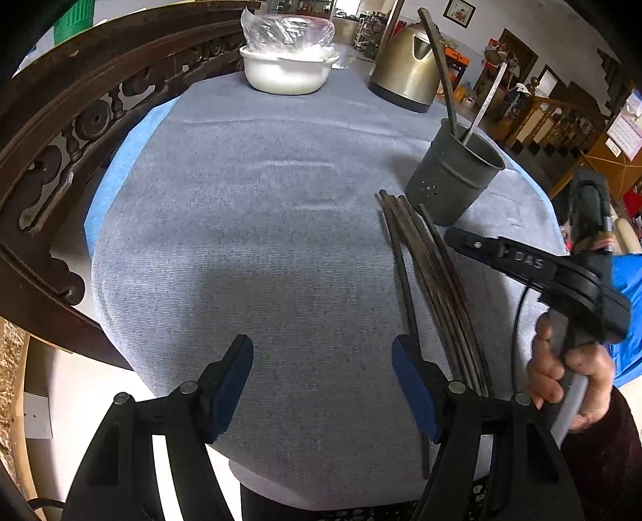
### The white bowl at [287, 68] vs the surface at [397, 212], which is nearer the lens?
the surface at [397, 212]

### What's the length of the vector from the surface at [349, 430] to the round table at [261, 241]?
18 centimeters

